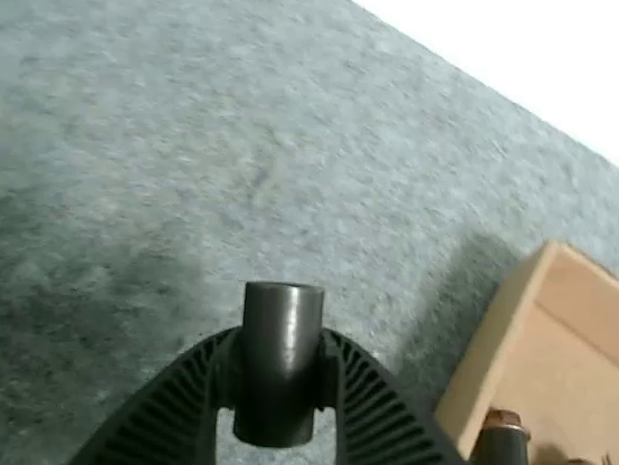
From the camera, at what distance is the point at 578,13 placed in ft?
1.060

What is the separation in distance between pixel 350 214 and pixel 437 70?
0.161m

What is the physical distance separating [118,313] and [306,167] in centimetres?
12.4

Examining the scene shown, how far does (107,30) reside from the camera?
276mm

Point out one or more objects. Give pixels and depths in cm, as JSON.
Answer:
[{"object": "sleeve", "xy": [282, 369], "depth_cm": 11.1}]

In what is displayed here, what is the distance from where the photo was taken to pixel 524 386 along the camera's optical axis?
236 millimetres

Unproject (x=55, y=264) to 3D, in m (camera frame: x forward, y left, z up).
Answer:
(0.197, 0.100, -0.013)

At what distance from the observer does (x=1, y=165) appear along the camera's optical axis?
0.696 feet

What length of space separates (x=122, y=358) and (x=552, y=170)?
29.5 cm

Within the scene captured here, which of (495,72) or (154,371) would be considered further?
(495,72)

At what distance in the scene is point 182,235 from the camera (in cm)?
22.3

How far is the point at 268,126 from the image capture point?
277 mm

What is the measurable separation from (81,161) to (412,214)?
169mm

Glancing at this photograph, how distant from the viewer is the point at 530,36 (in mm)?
344

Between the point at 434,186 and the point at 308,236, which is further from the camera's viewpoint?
the point at 434,186

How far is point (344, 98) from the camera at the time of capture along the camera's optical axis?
1.023 ft

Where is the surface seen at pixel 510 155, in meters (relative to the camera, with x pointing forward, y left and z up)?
(0.337, -0.132, 0.050)

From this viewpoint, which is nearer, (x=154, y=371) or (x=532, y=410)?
(x=154, y=371)
